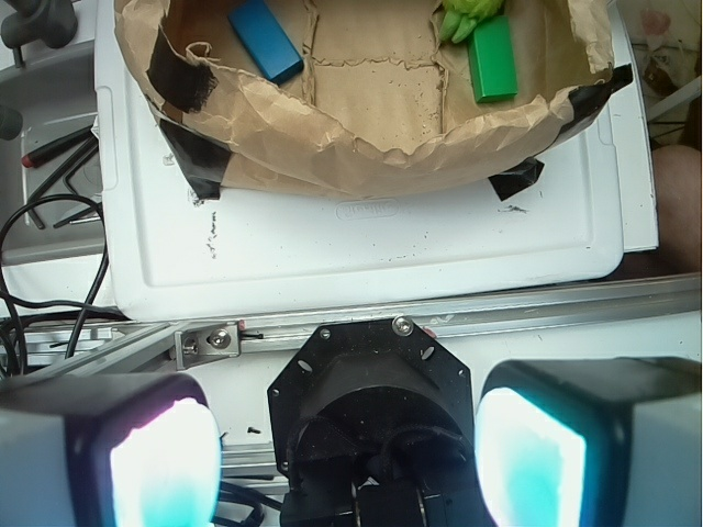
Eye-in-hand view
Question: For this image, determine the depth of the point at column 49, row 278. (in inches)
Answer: The camera is 13.0 inches from the point at column 49, row 278.

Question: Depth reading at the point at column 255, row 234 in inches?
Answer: 11.9 inches, roughly.

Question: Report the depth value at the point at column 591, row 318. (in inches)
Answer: About 11.6 inches.

